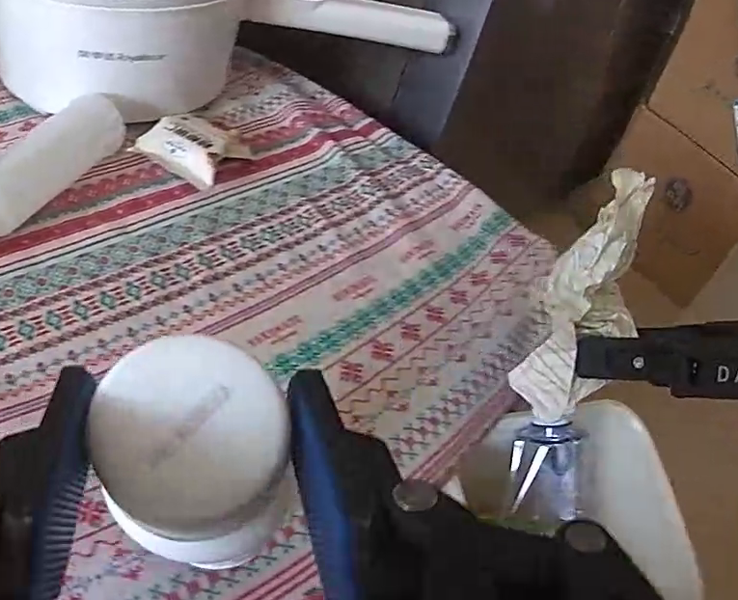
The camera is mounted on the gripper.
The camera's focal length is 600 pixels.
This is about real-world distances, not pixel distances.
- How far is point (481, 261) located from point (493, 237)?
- 28 mm
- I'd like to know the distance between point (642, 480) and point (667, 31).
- 926 mm
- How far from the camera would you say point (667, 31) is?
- 1004 mm
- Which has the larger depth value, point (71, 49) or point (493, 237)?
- Point (493, 237)
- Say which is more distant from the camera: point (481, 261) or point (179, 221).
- Point (481, 261)
